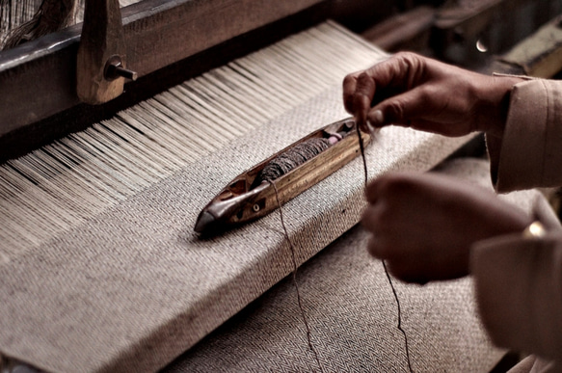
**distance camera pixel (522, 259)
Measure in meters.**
0.977 m or so.

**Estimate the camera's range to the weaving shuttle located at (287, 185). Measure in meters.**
1.197 m from the camera.

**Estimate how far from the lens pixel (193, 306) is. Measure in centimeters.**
That's 105.5 cm.

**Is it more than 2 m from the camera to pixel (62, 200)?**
Nope

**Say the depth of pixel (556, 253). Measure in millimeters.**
The depth is 960 mm.

